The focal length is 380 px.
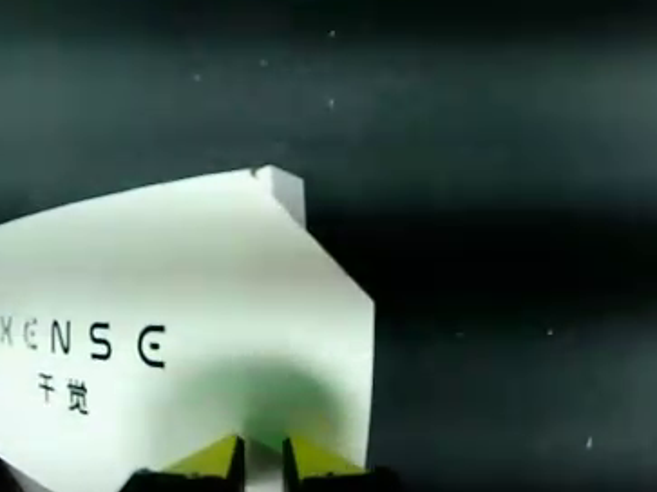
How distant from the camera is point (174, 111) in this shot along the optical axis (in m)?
0.17

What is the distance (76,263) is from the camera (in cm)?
13.2

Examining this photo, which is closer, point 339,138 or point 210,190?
point 210,190

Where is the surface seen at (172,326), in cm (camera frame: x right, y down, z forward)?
(-4.8, 2.5, 10.8)

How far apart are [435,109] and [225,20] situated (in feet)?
0.34

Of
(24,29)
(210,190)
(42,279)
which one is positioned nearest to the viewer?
(210,190)

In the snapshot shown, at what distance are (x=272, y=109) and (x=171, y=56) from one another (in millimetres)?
66

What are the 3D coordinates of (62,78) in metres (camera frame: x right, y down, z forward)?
(-0.162, -0.116, 0.183)

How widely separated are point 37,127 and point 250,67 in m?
0.16

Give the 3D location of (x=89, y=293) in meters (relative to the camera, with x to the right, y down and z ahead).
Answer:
(-0.093, 0.017, 0.126)

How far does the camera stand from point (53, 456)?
12.5 cm

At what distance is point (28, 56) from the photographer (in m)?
0.19

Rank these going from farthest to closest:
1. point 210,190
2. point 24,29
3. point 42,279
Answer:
point 24,29
point 42,279
point 210,190

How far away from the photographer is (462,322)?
0.14 metres

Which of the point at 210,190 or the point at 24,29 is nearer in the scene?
the point at 210,190

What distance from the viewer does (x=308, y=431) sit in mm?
100

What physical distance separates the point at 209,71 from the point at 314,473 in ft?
0.55

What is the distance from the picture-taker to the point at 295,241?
0.11 metres

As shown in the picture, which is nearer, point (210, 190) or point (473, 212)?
point (210, 190)

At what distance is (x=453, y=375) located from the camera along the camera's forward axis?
147mm

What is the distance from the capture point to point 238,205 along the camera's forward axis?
111mm

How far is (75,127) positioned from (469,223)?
0.22m

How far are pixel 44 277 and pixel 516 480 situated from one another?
0.803ft
